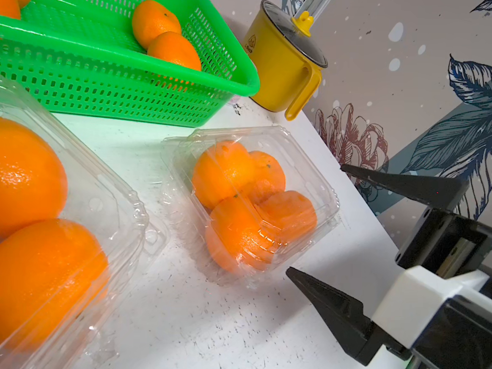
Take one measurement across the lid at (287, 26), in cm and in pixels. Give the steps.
Physical size ≈ 16.7 cm
Edge pixels: (263, 0), (324, 67)
Apparent size = √((324 − 263)² + (67 − 0)²) = 91 px
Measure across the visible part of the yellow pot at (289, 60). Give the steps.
Physical size ≈ 16.5 cm
Edge pixels: (243, 41), (321, 77)
Apparent size = √((321 − 243)² + (77 − 41)²) = 86 px
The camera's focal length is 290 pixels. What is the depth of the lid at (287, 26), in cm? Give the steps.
Depth = focal length × physical size / apparent size = 290 × 16.7 / 91 = 53.2 cm
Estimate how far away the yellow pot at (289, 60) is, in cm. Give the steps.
Depth = focal length × physical size / apparent size = 290 × 16.5 / 86 = 55.6 cm
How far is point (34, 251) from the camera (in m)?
0.149
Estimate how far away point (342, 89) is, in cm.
72.5
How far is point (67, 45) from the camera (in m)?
0.213
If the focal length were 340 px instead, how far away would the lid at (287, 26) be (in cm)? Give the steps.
Depth = focal length × physical size / apparent size = 340 × 16.7 / 91 = 62.4 cm
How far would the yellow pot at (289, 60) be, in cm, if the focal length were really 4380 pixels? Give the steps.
Depth = focal length × physical size / apparent size = 4380 × 16.5 / 86 = 840.3 cm
